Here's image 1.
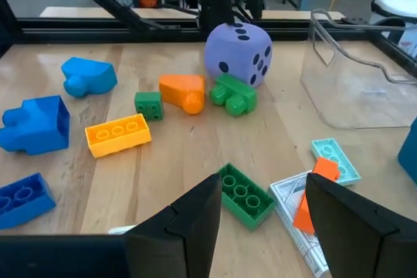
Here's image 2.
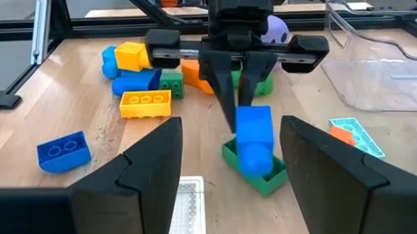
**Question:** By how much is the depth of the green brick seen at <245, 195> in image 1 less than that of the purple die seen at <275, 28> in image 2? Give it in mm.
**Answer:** 201 millimeters.

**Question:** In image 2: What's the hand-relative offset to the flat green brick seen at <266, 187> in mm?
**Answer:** 48 millimeters right, 133 millimeters down, 119 millimeters forward.

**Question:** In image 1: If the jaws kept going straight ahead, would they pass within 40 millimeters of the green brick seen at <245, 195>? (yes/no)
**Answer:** No.

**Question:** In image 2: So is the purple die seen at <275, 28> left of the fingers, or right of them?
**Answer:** Right.

